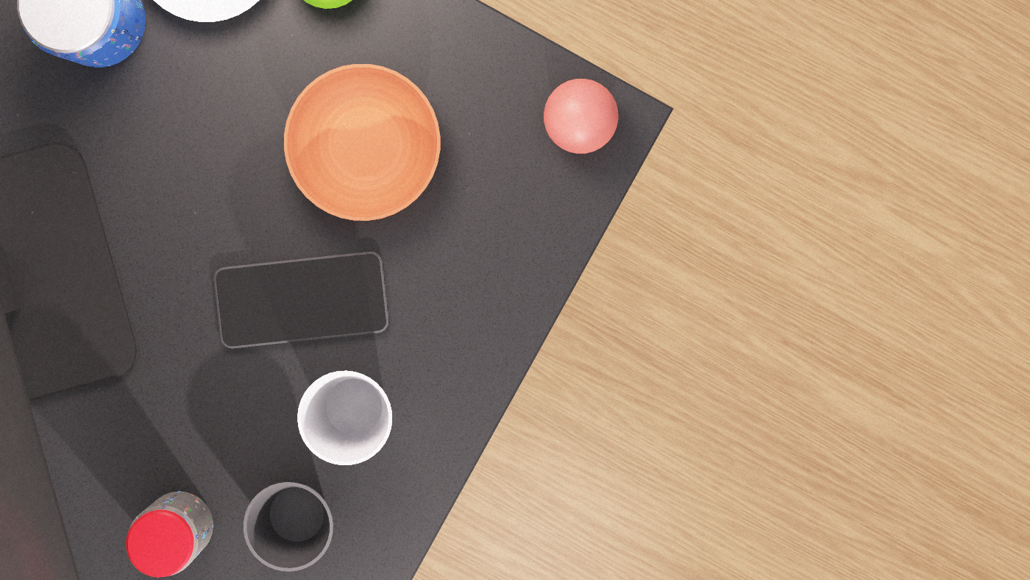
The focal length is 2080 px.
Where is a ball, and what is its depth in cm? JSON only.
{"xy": [580, 115], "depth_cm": 182.2}
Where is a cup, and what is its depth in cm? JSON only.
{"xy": [288, 526], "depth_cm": 190.0}
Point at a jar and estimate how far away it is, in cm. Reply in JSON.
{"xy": [169, 534], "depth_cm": 178.8}
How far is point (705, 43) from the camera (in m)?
2.829
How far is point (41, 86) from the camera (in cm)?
188.8
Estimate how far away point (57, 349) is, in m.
1.888
